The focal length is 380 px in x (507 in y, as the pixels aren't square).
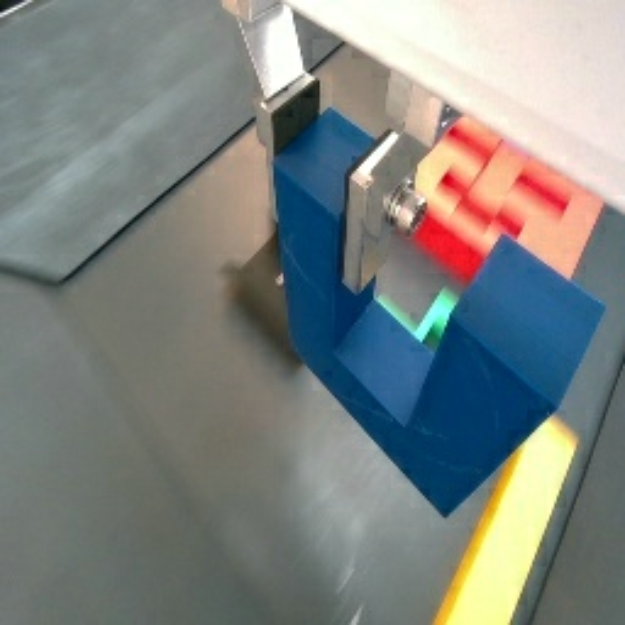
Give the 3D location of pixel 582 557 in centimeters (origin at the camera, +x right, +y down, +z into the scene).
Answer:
(24.9, 16.6, 34.0)

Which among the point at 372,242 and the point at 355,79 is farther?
the point at 355,79

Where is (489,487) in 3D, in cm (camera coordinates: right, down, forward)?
(18.4, 13.1, 37.8)

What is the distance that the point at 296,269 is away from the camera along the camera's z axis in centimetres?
15.4

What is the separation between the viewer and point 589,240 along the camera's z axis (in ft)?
1.684

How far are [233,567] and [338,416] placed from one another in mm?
148

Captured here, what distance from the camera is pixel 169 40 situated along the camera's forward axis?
0.516 metres

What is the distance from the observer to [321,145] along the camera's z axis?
133 mm

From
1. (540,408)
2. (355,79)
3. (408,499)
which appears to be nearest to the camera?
(540,408)

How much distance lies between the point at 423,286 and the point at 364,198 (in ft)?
1.267

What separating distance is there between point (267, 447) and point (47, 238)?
32.1 centimetres

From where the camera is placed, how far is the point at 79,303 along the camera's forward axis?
0.448m

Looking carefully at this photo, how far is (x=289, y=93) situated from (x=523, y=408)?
100 millimetres

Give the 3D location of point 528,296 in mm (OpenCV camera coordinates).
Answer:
(62, -3, 105)

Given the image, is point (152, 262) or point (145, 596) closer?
point (145, 596)

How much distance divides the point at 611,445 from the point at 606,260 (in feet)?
0.692

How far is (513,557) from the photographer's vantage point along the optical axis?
31.7 centimetres

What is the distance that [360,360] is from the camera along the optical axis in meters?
0.170

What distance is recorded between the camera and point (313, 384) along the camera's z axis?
416mm

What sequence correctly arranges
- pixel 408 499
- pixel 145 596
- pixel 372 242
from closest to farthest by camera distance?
1. pixel 372 242
2. pixel 145 596
3. pixel 408 499

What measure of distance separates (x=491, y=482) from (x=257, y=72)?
378mm

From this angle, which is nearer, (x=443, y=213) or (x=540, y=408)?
(x=540, y=408)

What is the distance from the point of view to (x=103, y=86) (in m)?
0.474
